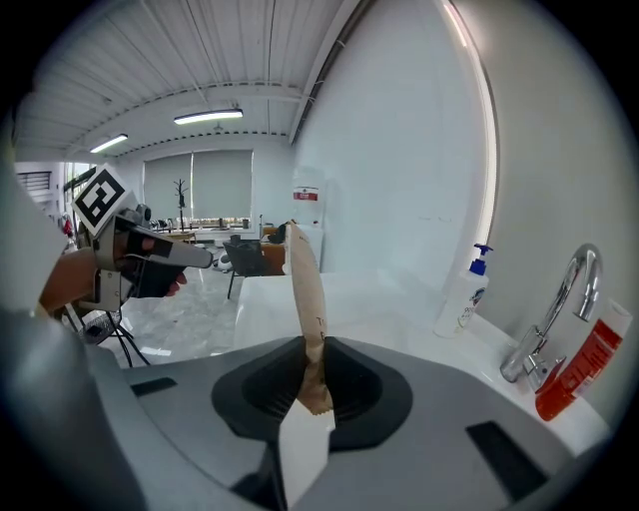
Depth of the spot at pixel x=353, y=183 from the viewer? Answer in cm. I'd estimate 80.9 cm.
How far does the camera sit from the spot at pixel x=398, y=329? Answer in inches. 11.4 in or so.
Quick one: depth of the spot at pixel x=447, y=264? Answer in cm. About 34.7 cm from the camera.
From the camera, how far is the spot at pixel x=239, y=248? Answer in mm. Close to 1289 mm.
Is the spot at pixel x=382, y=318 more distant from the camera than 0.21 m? yes
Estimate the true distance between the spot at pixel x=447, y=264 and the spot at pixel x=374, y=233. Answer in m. I'd say 0.356 m.
